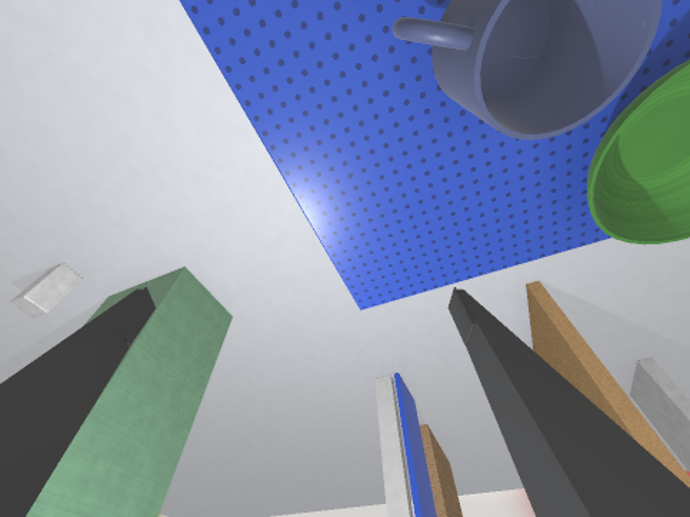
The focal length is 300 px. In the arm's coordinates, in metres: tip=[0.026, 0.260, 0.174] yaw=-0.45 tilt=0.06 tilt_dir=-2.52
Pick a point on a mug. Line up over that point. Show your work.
Mug: pixel (540, 47)
Going straight down, the gripper lands at: (325, 138)
Error right in the image ≈ 0.153 m
Error up in the image ≈ 0.066 m
Image right, in the arm's axes = (cos(yaw), sin(yaw)) = (cos(-0.45), sin(-0.45)) = (0.900, -0.435)
Image up, in the arm's axes = (-sin(yaw), cos(yaw)) = (0.435, 0.900)
Move = error right × image right + error up × image up = 0.153 × (0.900, -0.435) + 0.066 × (0.435, 0.900) = (0.166, -0.007) m
Goal = tip + move = (0.026, 0.260) + (0.166, -0.007) = (0.192, 0.253) m
Distance to move = √(0.166² + (-0.007)²) = 0.166 m
Lined up before moving (within 0.02 m)? 0.166 ≥ 0.02, so no
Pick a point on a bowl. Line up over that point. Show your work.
Bowl: pixel (652, 163)
Going straight down, the gripper lands at: (325, 138)
Error right in the image ≈ 0.282 m
Error up in the image ≈ -0.017 m
Image right, in the arm's axes = (cos(yaw), sin(yaw)) = (cos(-0.45), sin(-0.45)) = (0.900, -0.435)
Image up, in the arm's axes = (-sin(yaw), cos(yaw)) = (0.435, 0.900)
Move = error right × image right + error up × image up = 0.282 × (0.900, -0.435) + (-0.017) × (0.435, 0.900) = (0.246, -0.138) m
Goal = tip + move = (0.026, 0.260) + (0.246, -0.138) = (0.272, 0.122) m
Distance to move = √(0.246² + (-0.138)²) = 0.282 m
Lined up before moving (within 0.02 m)? 0.282 ≥ 0.02, so no
